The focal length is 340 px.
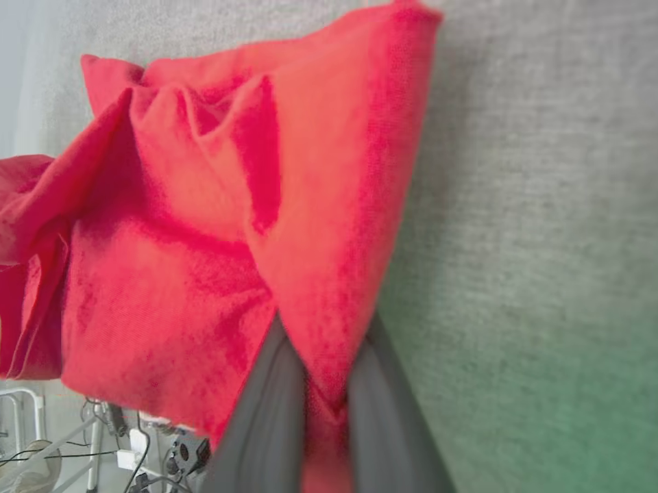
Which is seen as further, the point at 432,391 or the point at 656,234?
the point at 432,391

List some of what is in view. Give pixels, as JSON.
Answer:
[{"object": "close garment", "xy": [173, 261]}]

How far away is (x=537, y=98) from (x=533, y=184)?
0.062 feet

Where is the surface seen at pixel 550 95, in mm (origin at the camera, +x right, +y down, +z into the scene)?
(48, -33, 71)

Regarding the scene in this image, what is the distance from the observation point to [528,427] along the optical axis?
8.2 cm

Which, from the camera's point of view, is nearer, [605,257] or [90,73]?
[605,257]

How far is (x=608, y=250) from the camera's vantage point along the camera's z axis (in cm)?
6.8

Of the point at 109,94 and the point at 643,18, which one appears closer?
the point at 643,18

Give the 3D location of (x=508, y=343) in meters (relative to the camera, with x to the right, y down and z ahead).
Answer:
(0.044, 0.024, 0.082)

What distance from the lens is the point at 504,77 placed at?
0.249 ft

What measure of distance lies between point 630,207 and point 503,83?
0.037 meters

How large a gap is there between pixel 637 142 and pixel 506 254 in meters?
0.033

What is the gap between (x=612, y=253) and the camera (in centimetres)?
6.8

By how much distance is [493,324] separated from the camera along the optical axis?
0.274 ft

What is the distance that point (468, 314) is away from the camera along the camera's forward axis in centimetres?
8.7

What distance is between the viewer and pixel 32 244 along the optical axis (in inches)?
6.06

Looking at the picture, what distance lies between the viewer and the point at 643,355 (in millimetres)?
67
